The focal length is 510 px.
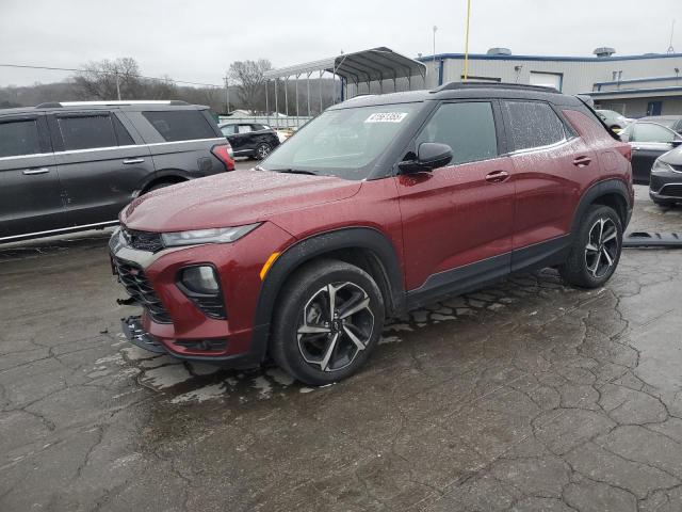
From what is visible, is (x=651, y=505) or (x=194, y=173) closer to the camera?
(x=651, y=505)

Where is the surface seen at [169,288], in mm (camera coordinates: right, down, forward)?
(-926, 176, 2764)

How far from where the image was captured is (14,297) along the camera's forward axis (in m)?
5.03

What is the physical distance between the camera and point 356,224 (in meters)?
3.05

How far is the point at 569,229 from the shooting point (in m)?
4.35

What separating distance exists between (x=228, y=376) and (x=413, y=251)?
145 centimetres

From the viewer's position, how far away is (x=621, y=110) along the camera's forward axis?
34781 millimetres

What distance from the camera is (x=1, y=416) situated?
293cm

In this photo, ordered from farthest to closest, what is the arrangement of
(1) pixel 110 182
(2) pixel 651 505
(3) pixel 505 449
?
(1) pixel 110 182 → (3) pixel 505 449 → (2) pixel 651 505

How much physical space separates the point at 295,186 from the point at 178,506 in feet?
6.03

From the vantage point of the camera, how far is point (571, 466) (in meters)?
2.36

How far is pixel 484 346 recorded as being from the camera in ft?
11.9

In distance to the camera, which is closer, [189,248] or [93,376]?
[189,248]

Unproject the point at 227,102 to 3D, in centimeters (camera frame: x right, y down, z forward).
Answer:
(-1043, -1406, 4691)

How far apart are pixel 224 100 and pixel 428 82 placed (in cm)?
2367

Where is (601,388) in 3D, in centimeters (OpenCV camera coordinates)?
(155, 79, 303)

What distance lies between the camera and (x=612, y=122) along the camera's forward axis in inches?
706

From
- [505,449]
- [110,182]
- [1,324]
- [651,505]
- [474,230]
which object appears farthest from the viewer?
[110,182]

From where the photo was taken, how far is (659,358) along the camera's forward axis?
3.37m

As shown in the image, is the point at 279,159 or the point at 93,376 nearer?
the point at 93,376

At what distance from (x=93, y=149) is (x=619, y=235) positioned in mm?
6101

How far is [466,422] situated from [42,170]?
226 inches

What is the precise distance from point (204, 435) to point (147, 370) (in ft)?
3.12
